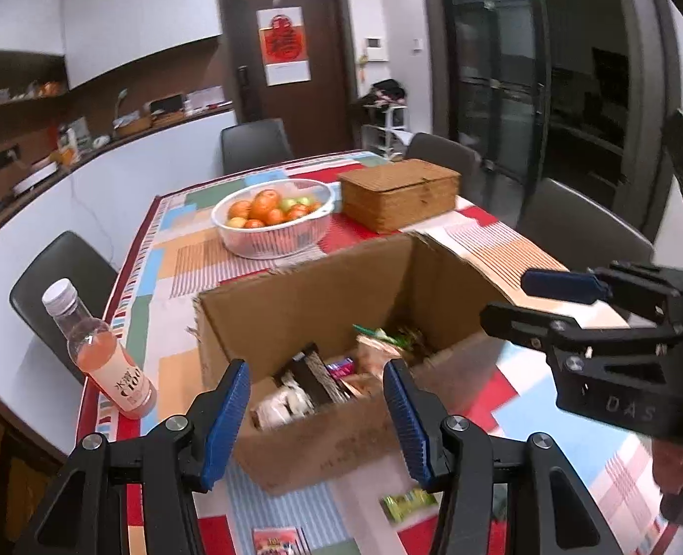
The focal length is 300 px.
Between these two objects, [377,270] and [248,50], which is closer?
[377,270]

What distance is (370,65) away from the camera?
6.470ft

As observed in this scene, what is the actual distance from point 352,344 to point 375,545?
0.232 meters

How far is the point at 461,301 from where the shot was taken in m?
0.281

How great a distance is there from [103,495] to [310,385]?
25.8 centimetres

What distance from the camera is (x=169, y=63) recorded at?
4.681 ft

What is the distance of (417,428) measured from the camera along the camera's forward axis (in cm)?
7.5

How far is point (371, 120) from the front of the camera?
2138 mm

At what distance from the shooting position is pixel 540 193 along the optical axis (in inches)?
24.61

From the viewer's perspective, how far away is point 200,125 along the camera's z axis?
61.44 inches

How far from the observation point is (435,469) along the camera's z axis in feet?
0.201

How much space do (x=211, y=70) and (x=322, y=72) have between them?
891 mm

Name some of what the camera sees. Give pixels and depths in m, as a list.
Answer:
- table (182, 269): 0.556 m
- cardboard box (301, 298): 0.292 m

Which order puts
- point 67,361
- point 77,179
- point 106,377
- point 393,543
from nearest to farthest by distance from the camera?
point 393,543
point 106,377
point 67,361
point 77,179

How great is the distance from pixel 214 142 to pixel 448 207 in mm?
1583

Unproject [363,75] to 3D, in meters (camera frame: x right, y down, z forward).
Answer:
(0.203, -1.586, 2.006)

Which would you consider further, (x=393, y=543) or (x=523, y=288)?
(x=393, y=543)

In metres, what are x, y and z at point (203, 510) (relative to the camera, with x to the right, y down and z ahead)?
(-0.132, 0.231, 0.211)
